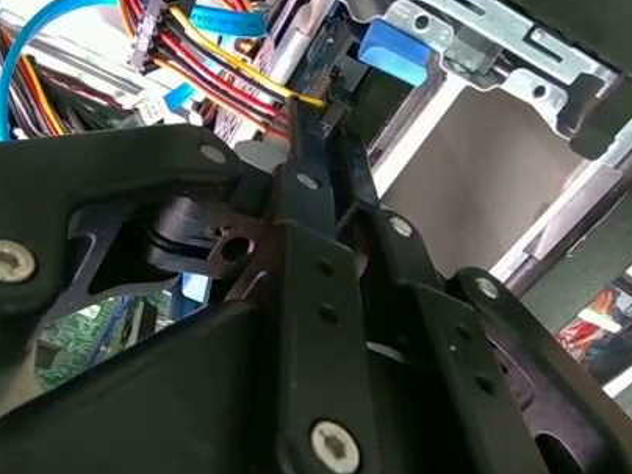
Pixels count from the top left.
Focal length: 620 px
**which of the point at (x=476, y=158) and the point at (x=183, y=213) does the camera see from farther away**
point at (x=476, y=158)

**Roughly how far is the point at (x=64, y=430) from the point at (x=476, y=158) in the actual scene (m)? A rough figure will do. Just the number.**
0.21

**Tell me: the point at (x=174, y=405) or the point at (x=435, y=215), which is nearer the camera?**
point at (x=174, y=405)

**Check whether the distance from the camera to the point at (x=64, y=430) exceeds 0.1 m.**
No

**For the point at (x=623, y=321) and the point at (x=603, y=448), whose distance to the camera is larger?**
point at (x=623, y=321)

